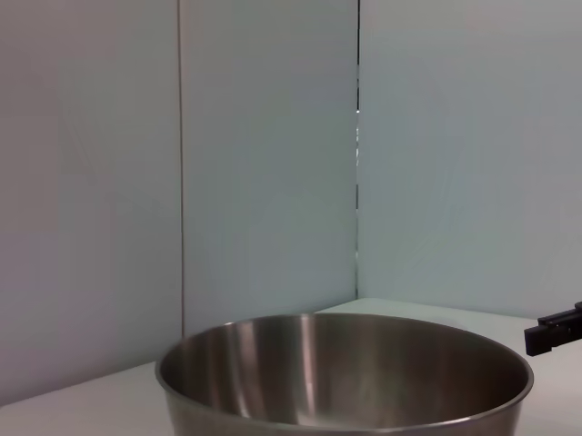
- Locate the bowl with one point. Don't guess: give 'None' if it isn't shown.
= [346, 377]
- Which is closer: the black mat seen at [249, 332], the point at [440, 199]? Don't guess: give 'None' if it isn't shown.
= None
- From the camera's point of view, is the point at [234, 87] or the point at [322, 75] farther away?
= point at [322, 75]
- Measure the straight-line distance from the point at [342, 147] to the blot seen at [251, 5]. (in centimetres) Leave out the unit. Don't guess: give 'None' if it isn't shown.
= None
- Can you tell how far the point at [512, 282] is from the camera in centimetres? Leave out the unit.
= 82.4
